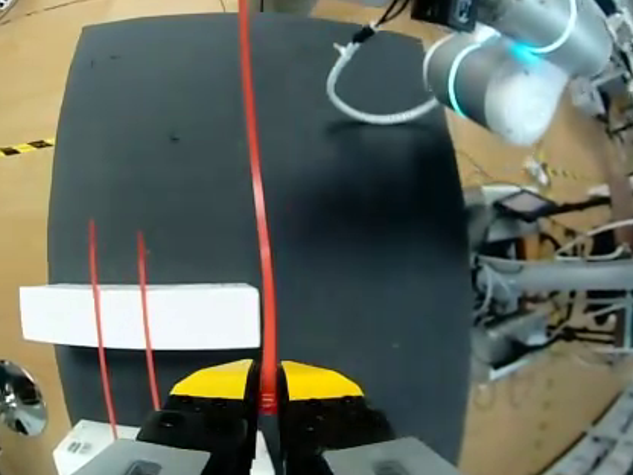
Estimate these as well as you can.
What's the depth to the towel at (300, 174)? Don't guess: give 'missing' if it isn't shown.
missing
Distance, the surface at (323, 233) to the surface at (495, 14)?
35.9 centimeters.
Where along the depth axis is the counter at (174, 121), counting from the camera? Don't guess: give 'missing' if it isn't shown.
41.7 centimeters.
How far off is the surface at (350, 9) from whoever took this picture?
147.2 centimeters.
